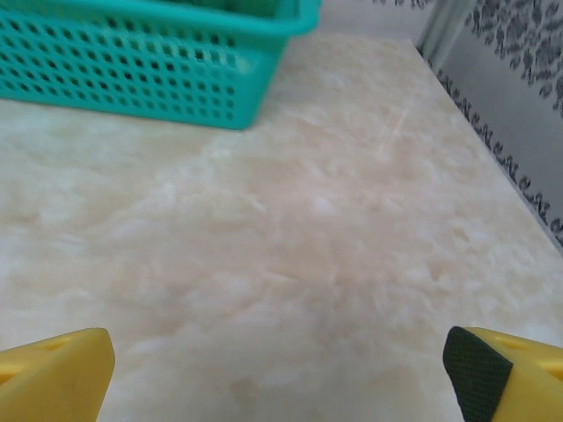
Viewed through the wrist-mounted camera, the basket near (x=194, y=61) is displaced vertically from the gripper's boresight by six centimetres up.
Measured left/right from the fingertips, the basket near (x=194, y=61) sits six centimetres left.
Along the camera's viewing axis, the basket near (x=194, y=61) is twenty-four centimetres out.
